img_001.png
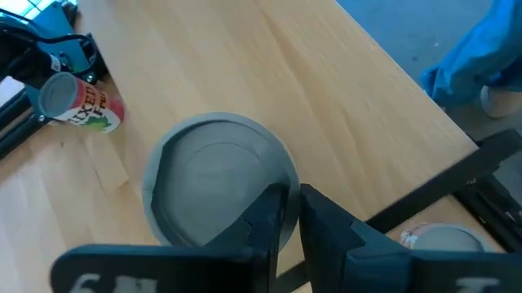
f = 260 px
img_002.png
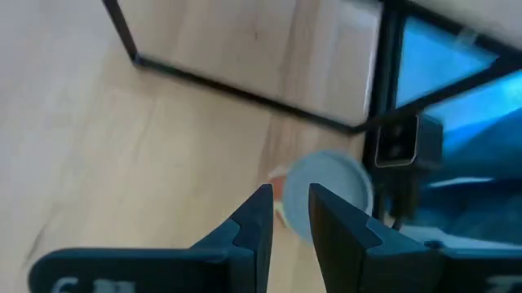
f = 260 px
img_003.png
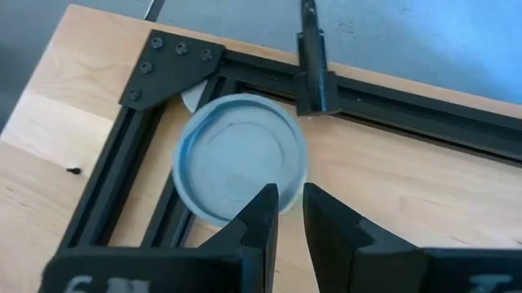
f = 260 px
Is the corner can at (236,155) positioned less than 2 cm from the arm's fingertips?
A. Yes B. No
B
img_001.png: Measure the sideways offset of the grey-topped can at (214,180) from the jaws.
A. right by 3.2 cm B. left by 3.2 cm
B
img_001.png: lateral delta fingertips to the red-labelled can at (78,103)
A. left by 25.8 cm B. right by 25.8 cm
A
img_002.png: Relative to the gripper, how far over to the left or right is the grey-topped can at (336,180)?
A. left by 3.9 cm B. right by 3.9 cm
B
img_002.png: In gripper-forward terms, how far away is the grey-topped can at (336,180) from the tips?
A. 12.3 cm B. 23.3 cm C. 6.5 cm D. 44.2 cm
C
